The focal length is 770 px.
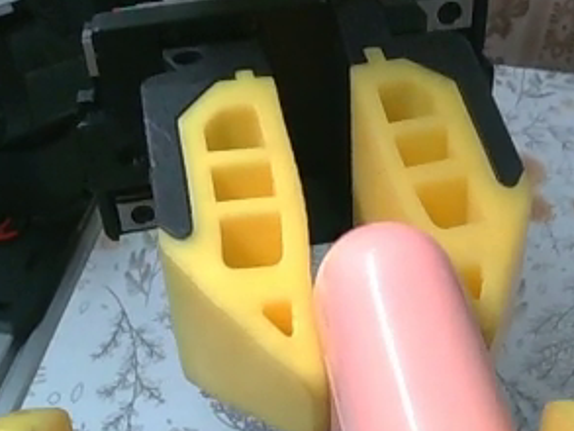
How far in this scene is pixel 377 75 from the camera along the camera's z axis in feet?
0.49

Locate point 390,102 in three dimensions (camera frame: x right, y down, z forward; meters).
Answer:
(0.020, -0.022, 0.149)

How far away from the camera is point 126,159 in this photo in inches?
7.18

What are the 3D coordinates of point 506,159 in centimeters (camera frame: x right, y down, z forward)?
(4.0, -1.0, 13.7)

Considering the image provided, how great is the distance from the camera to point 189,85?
0.485ft

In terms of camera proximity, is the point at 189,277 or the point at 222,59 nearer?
the point at 189,277

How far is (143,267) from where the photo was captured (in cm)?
46.0

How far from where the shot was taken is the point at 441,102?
145 mm

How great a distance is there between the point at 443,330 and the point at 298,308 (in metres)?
0.03

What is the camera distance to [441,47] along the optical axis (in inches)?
6.06

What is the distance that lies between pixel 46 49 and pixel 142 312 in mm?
153

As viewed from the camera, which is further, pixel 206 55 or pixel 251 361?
pixel 206 55

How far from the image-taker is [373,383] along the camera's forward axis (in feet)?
0.33

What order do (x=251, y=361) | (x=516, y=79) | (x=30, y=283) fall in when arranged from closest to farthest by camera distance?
(x=251, y=361) < (x=30, y=283) < (x=516, y=79)

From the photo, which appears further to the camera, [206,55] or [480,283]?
[206,55]

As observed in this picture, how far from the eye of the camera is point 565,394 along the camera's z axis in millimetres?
409

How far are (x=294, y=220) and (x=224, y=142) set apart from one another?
24 mm

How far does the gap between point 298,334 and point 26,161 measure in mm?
340

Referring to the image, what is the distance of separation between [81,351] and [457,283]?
339 mm

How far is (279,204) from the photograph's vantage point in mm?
132

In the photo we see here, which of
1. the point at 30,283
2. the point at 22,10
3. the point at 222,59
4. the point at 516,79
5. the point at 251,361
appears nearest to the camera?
the point at 251,361

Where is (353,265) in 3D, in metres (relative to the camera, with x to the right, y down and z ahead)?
(0.010, 0.007, 0.111)

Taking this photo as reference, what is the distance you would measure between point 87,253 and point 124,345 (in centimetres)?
7.5
